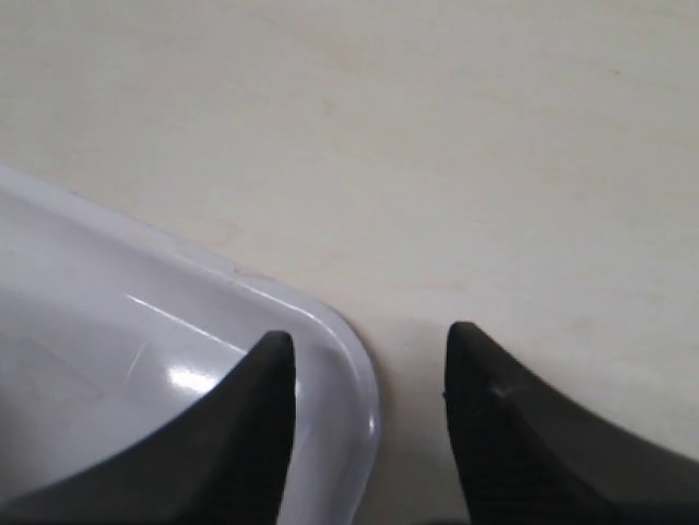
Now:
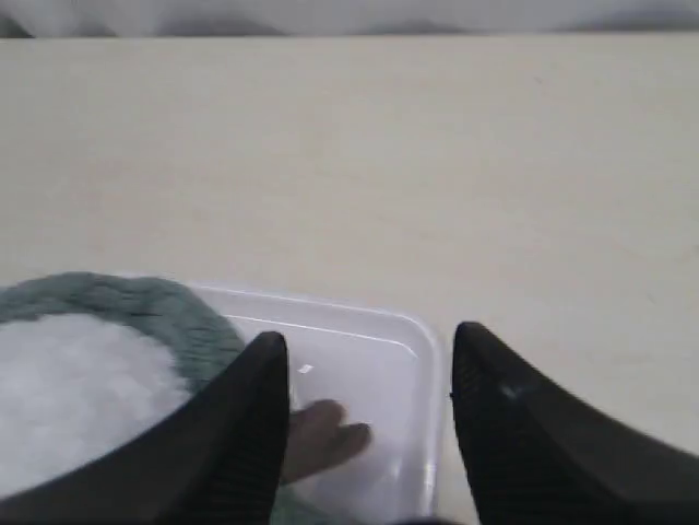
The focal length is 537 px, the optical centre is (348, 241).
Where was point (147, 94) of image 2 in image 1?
out of view
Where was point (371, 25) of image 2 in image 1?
out of view
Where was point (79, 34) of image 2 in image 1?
out of view
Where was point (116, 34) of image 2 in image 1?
out of view
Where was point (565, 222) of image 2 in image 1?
[627, 54]
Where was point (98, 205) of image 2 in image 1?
out of view
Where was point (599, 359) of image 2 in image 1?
[662, 372]
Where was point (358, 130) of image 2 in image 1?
out of view
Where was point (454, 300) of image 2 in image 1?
[359, 207]
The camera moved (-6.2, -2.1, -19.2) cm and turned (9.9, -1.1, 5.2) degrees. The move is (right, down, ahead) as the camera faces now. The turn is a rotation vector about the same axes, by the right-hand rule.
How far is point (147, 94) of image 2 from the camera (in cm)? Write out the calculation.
Same point in image 1: out of view, so can't triangulate
Depth by eye ≈ 47.0 cm
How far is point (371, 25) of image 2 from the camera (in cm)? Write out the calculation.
Same point in image 1: out of view, so can't triangulate
Depth by eye ≈ 45.1 cm
